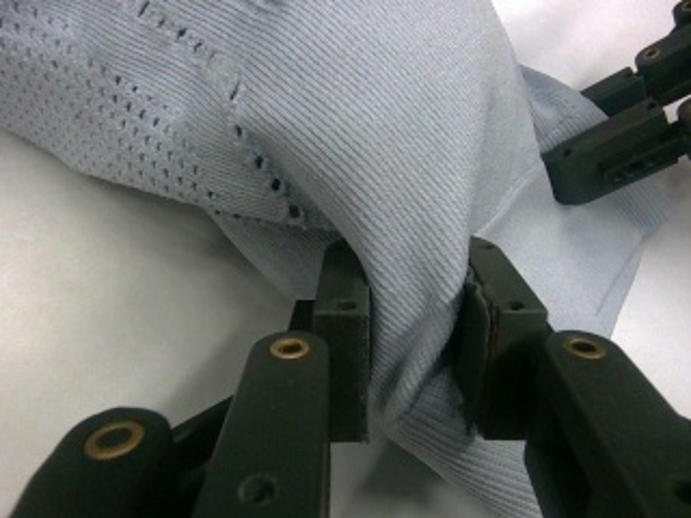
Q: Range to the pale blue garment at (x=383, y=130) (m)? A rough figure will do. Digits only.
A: 0.09
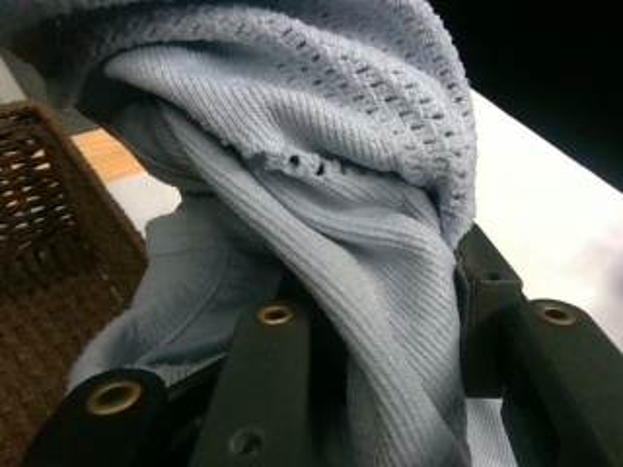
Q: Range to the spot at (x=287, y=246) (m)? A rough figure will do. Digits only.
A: 0.08
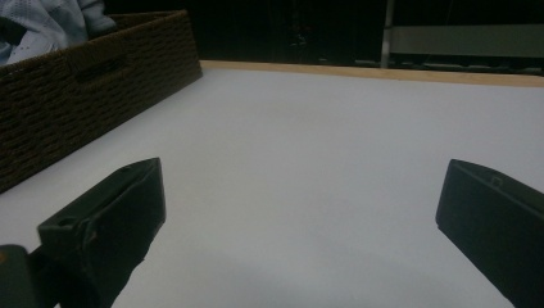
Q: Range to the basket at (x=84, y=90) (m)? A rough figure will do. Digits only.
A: 0.37
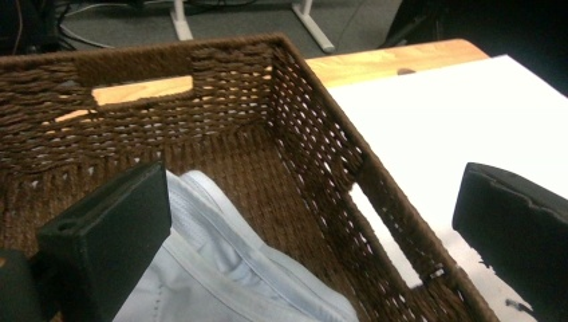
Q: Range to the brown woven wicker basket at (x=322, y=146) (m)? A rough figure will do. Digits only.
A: 0.25
